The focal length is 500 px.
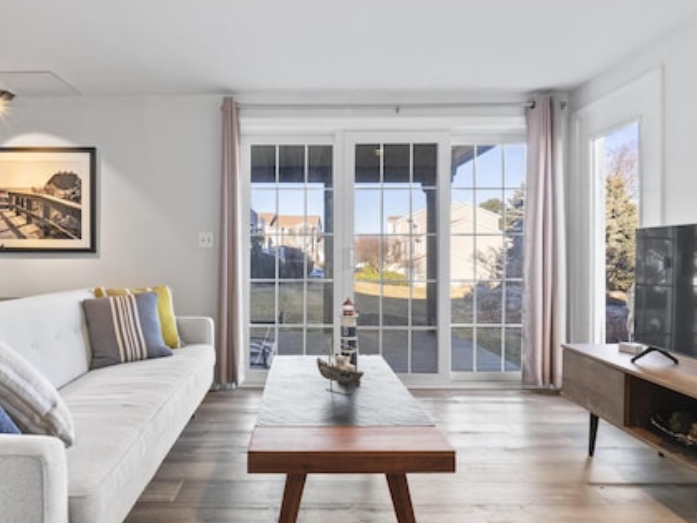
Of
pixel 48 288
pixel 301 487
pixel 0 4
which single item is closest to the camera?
pixel 301 487

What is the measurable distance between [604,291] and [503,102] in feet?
5.32

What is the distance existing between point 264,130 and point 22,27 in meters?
1.82

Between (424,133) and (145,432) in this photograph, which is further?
(424,133)

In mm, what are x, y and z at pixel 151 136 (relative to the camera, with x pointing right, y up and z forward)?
(-1589, 1002, 3863)

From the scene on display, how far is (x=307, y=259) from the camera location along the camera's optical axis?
13.4ft

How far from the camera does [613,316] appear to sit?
3891mm

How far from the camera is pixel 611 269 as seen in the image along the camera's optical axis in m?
3.87

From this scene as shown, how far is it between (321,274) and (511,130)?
196 centimetres

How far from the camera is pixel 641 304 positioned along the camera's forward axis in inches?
110

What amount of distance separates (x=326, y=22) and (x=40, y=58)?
1.92 meters

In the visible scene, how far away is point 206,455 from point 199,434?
1.07 feet

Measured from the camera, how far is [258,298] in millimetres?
4074

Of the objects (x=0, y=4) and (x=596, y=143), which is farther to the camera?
(x=596, y=143)

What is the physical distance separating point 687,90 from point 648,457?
1.99 meters

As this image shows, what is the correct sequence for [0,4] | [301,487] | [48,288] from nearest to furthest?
[301,487] → [0,4] → [48,288]

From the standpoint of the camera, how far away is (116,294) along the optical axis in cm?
317

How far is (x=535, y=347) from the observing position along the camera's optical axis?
4.10 m

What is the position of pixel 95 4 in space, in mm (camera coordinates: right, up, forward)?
(-1306, 1325, 2431)

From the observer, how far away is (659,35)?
10.3ft

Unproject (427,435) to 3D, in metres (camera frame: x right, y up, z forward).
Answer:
(0.25, -0.56, 1.67)

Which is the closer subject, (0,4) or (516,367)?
(0,4)

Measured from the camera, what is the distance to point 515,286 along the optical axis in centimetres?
428
